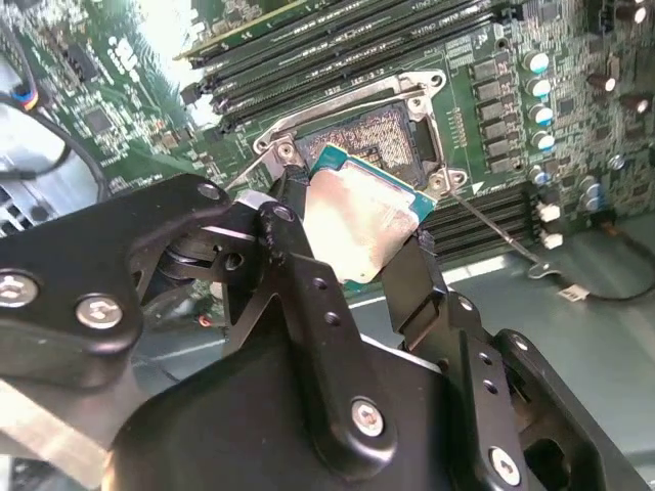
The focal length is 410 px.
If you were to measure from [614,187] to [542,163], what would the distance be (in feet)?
0.16

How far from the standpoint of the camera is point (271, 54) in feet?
0.62

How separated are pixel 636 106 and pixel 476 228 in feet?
0.31

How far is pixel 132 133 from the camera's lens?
0.701 ft

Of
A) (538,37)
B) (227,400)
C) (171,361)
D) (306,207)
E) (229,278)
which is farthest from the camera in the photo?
(171,361)

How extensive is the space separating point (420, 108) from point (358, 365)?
16.0cm

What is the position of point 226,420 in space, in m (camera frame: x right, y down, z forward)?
(-0.014, 0.025, 0.058)

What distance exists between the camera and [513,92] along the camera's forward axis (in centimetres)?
19.9

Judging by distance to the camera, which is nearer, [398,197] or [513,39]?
[398,197]

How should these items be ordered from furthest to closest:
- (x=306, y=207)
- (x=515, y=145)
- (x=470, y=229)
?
(x=470, y=229) > (x=515, y=145) > (x=306, y=207)

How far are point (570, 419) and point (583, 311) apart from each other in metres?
0.14

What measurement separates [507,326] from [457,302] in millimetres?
118

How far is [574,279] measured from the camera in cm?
22.4

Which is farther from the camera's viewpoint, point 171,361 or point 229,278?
point 171,361

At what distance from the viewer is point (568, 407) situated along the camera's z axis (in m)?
0.09

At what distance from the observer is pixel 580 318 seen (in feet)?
0.68

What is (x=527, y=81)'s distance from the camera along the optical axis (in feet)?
0.64

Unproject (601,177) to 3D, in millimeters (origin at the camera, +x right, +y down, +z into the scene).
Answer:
(154, -37, 224)

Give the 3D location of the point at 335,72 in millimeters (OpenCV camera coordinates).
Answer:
(5, -82, 193)

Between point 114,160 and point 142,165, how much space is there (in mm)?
16

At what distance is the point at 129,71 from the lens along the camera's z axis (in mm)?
196

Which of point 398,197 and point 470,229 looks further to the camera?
point 470,229

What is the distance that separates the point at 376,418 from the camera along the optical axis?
62 mm
